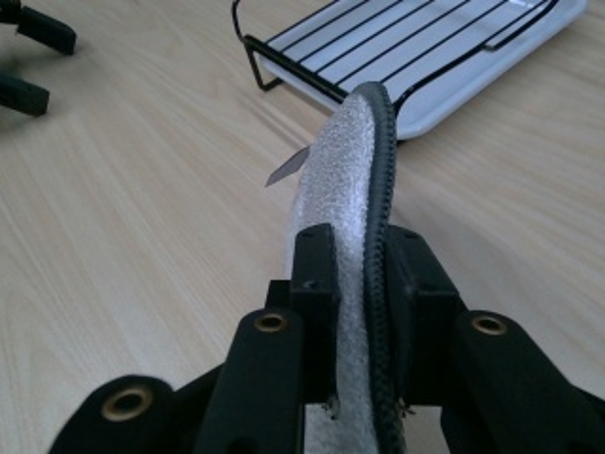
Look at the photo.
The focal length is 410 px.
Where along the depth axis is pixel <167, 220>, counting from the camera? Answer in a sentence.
Its depth is about 239 millimeters.
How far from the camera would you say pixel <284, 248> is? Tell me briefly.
Around 214 millimeters.
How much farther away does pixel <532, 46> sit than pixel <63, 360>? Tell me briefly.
Something like 37 millimeters.
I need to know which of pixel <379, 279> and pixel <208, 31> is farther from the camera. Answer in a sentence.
My answer is pixel <208, 31>.
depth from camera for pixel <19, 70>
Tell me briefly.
368 millimeters.
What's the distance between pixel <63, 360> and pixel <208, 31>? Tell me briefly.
Just about 278 millimeters.
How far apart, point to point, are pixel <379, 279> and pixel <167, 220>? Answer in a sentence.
It comes to 177 millimeters.
